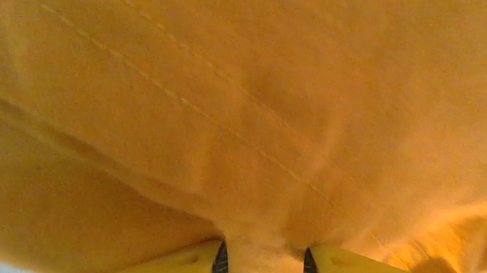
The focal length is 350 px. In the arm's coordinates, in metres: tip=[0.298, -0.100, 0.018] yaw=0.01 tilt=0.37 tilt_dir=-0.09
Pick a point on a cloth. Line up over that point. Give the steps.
Cloth: pixel (278, 86)
Spot straight below the gripper: (263, 253)
Offset right in the picture ≈ 0.004 m
Offset up in the picture ≈ 0.047 m
Picture right, in the arm's axes = (cos(yaw), sin(yaw)) = (cos(0.01), sin(0.01)) = (1.000, 0.010)
Picture up, in the arm's axes = (-sin(yaw), cos(yaw)) = (-0.010, 1.000)
Move = offset right × picture right + offset up × picture up = 0.004 × (1.000, 0.010) + 0.047 × (-0.010, 1.000) = (0.004, 0.047) m
Target = tip + move = (0.298, -0.100) + (0.004, 0.047) = (0.302, -0.053) m
Distance to move = √(0.004² + 0.047²) = 0.047 m
Already lined up (within 0.02 m)? 0.047 ≥ 0.02, so no
